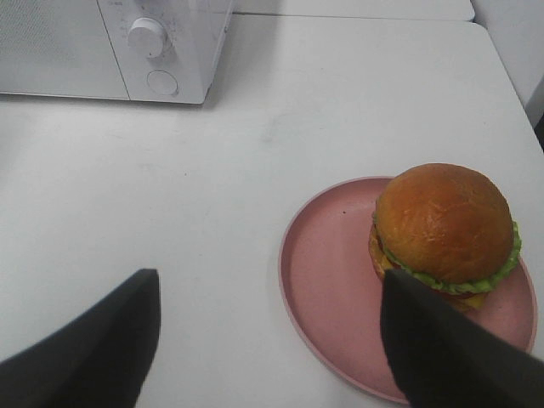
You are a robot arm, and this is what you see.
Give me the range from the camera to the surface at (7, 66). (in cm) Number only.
50.1

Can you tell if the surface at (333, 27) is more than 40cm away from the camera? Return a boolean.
True

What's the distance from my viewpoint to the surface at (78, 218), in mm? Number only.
430

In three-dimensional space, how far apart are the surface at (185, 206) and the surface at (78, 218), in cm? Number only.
10.6

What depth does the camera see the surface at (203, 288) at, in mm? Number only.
379

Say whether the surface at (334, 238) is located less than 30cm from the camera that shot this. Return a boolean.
False

